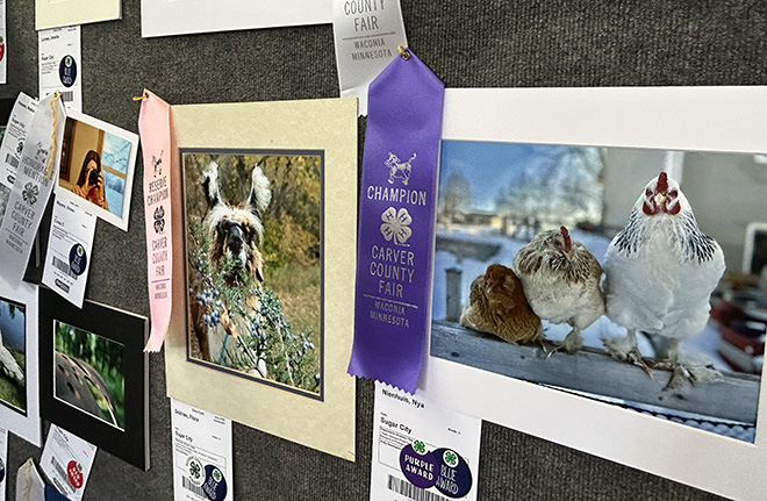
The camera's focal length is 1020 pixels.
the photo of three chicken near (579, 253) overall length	8 in.
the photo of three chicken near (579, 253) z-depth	21 in.
